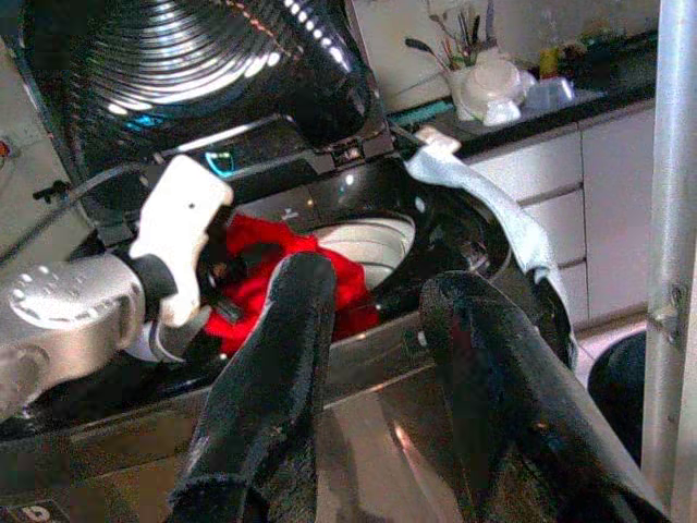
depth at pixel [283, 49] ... 61.7 centimeters
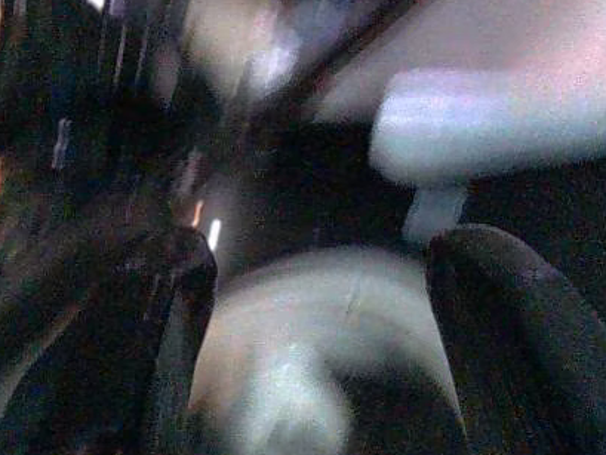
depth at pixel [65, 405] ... 6.3 centimeters
